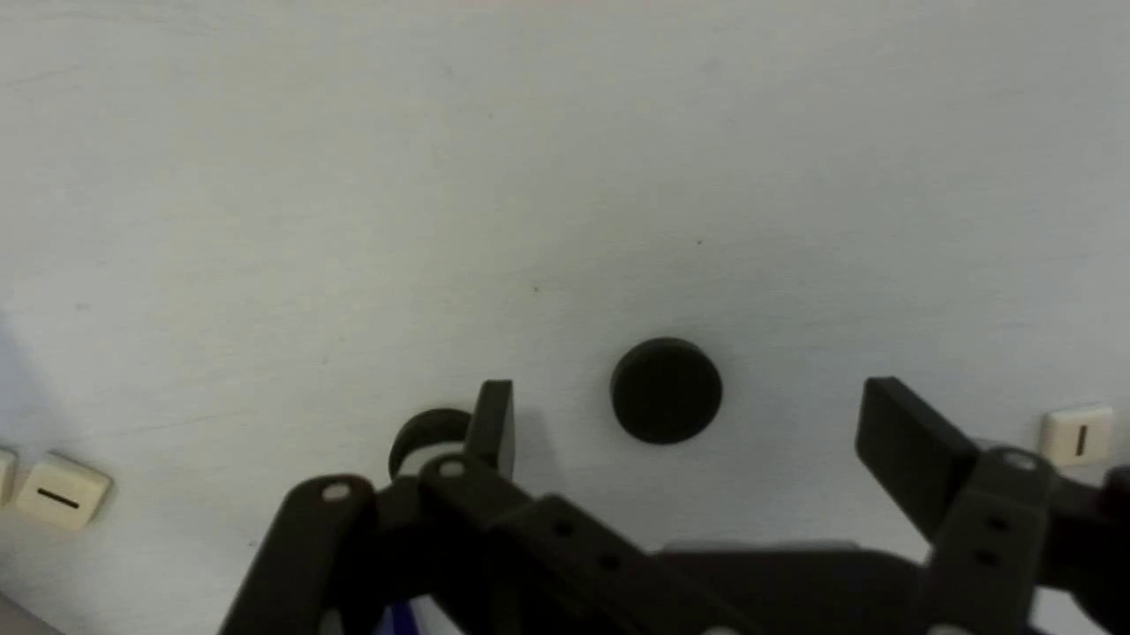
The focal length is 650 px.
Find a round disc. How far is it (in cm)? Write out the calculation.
Position in the image: (666, 392)
Edges: (612, 408), (719, 372)
Size in pixels = sqrt((719 - 612)^2 + (408 - 372)^2) = 113 px
Actual size: about 3.1 cm
Depth = focal length * actual size / size in pixels = 650 * 3.1 / 113 = 17.8 cm
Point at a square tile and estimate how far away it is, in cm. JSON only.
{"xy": [1077, 434], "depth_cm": 19.8}
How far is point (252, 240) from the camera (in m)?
0.165
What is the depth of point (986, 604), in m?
0.076
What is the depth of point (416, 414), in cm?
18.5
